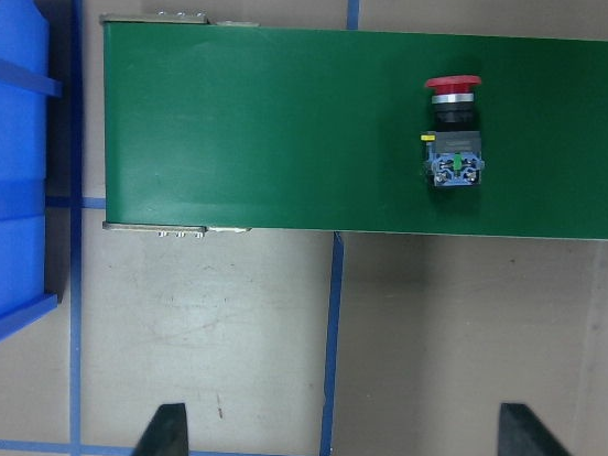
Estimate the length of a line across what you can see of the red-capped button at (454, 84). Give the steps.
True size ~ 4.0 cm
Edge pixels: (425, 86), (480, 83)
Size in pixels = sqrt((480 - 425)**2 + (86 - 83)**2) = 55 px
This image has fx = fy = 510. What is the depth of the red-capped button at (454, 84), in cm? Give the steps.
Distance = focal length * true size / size in pixels = 510 * 4.0 / 55 = 37.1 cm
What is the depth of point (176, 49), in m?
0.379
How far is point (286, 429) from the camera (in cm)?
48.8
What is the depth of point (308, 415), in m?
0.486
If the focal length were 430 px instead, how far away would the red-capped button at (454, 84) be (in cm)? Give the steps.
Distance = focal length * true size / size in pixels = 430 * 4.0 / 55 = 31.3 cm
